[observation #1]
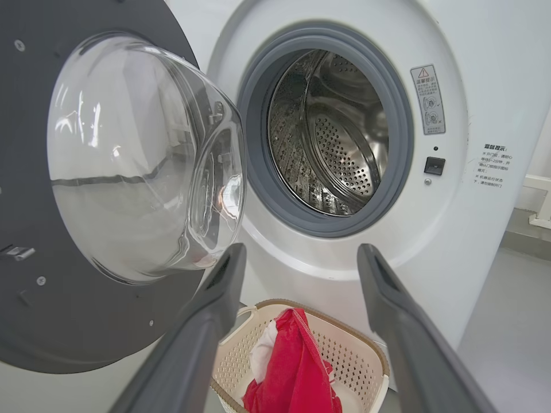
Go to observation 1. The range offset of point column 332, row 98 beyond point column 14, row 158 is 512 mm.
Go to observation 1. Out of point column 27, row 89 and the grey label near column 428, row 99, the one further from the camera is the grey label near column 428, row 99.
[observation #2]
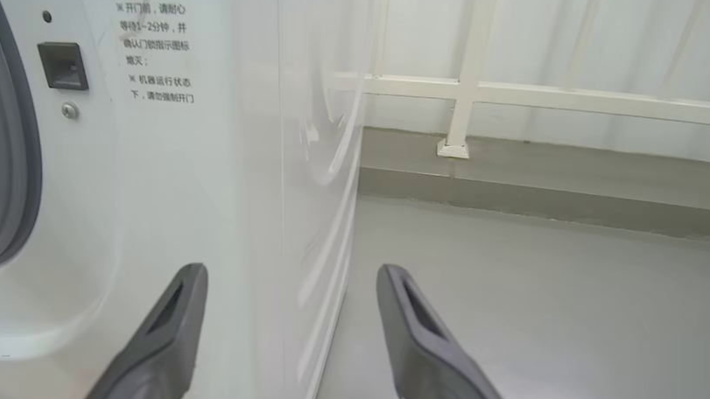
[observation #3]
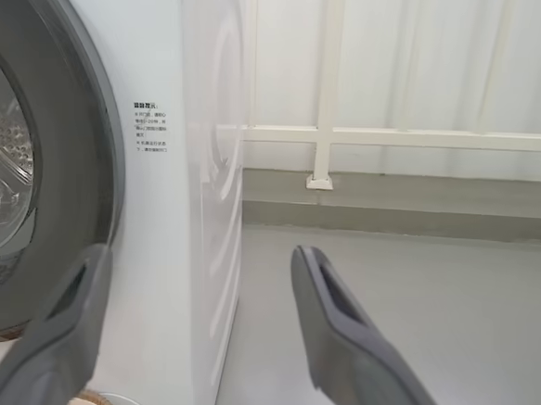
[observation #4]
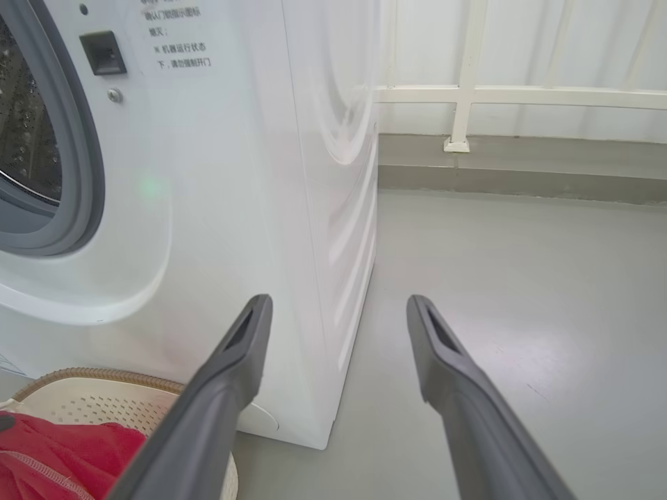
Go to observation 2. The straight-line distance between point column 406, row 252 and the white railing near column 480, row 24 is 471 mm.
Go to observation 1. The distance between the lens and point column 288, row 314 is 481 mm.
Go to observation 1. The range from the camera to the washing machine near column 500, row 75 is 265 mm.
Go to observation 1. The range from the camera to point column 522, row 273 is 852 mm.
